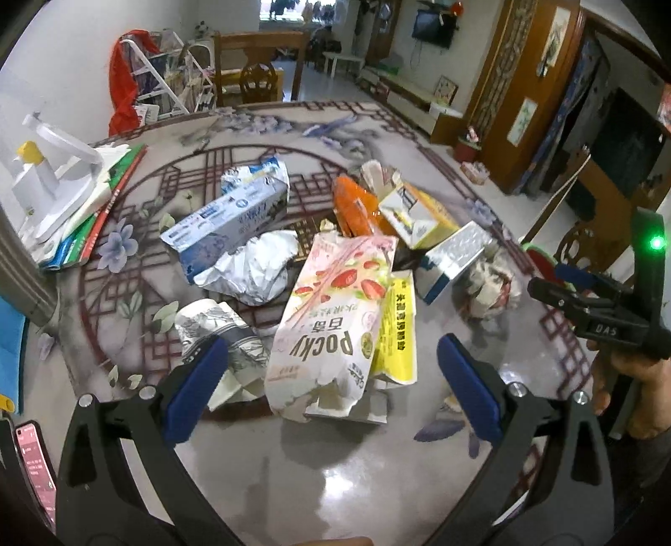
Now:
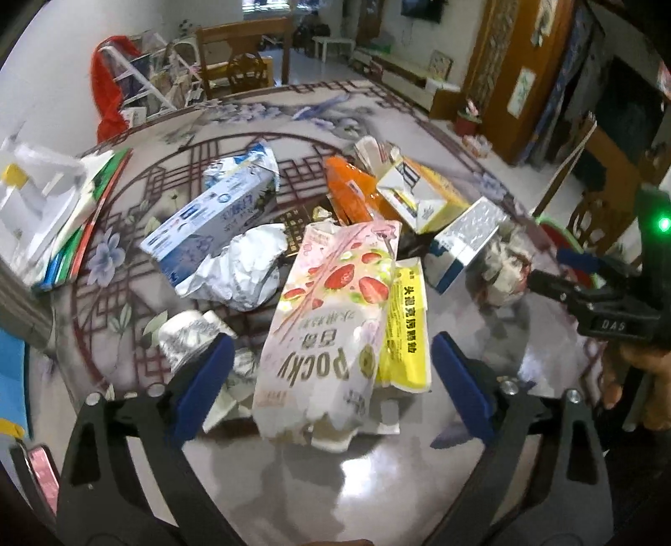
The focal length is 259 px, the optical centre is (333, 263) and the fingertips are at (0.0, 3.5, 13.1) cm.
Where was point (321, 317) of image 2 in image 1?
[329, 308]
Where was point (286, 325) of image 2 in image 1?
[296, 315]
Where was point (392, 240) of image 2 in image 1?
[389, 252]
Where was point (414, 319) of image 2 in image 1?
[404, 322]
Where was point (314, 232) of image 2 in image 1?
[321, 241]
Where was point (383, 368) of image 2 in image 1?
[376, 358]
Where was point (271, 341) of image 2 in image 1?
[283, 328]
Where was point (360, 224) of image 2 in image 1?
[361, 237]
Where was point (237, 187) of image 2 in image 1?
[254, 195]
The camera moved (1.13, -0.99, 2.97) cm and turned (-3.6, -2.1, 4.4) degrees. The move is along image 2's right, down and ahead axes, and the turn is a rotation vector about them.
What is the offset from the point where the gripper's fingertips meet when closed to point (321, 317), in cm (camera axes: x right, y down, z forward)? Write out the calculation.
Match in image 1: (329, 308)
Lens distortion: small
Without the rotation = (329, 308) rotated by (3.6, 2.1, -4.4) degrees = (341, 291)
Disparity in y = 291 - 317 = -26 px
Pixels from centre = 291 - 263 = 28 px
Depth = (focal length · move down - pixels from centre · move ahead) / disparity = (259 · (-0.99) - 28 · 2.97) / (-26) = (-256.41 - 83.16) / (-26) = -339.57 / (-26) = 13.1 cm
Right of the camera = (x - centre x) · depth / focal length = (321 - 333) · 13.1 / 259 = -0.6 cm
Down from the camera = (y - centre y) · depth / focal length = (317 - 263) · 13.1 / 259 = 2.7 cm
From the fingertips = (right, down, depth) - fingertips = (-0.6, 2.7, 13.1) - (0.0, 3.5, 13.1) = (-0.6, -0.8, 0.0) cm
Between the fingers? yes
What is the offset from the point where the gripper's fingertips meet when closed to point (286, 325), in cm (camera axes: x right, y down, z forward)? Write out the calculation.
Match in image 1: (296, 315)
Lens distortion: small
Without the rotation = (296, 315) rotated by (3.6, 2.1, -4.4) degrees = (309, 300)
Disparity in y = 300 - 325 = -25 px
Pixels from centre = 300 - 263 = 37 px
Depth = (focal length · move down - pixels from centre · move ahead) / disparity = (259 · (-0.99) - 37 · 2.97) / (-25) = (-256.41 - 109.89) / (-25) = -366.3 / (-25) = 14.7 cm
Right of the camera ≈ -2.8 cm
Down from the camera ≈ 3.6 cm
From the fingertips = (right, down, depth) - fingertips = (-2.8, 3.6, 14.7) - (0.0, 3.5, 13.1) = (-2.8, 0.1, 1.6) cm
Between the fingers? maybe
